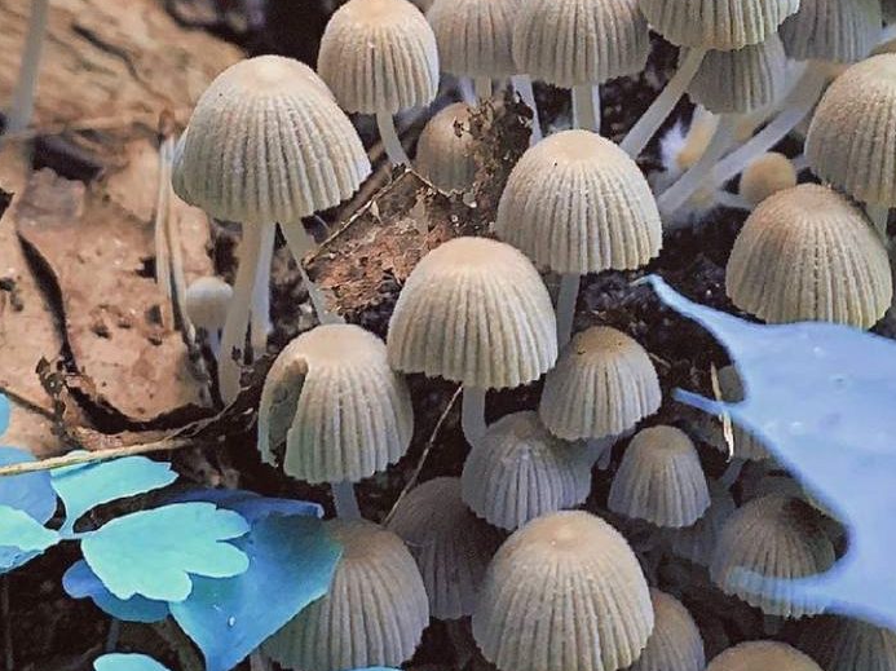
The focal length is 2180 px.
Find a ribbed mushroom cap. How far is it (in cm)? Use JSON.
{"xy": [268, 145], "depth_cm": 12.9}
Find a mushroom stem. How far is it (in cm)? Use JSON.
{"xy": [32, 40], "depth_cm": 16.8}
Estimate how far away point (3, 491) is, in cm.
12.8
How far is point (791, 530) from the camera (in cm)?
13.8
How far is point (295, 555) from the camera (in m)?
0.131
